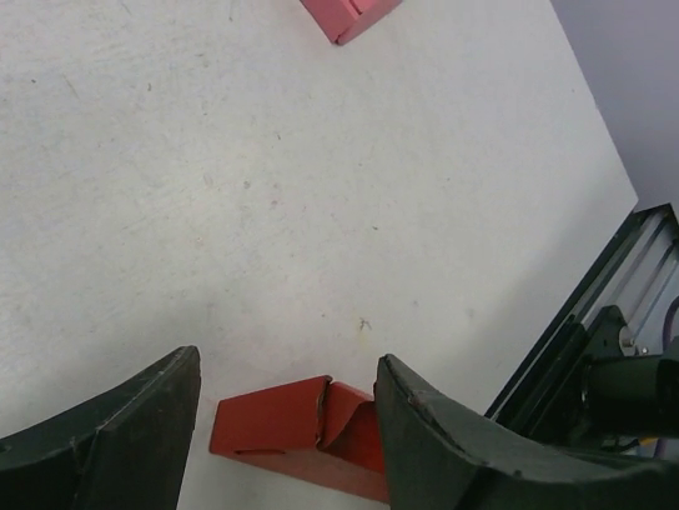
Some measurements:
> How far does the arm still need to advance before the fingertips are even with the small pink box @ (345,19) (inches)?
9
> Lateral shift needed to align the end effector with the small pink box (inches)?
1 right
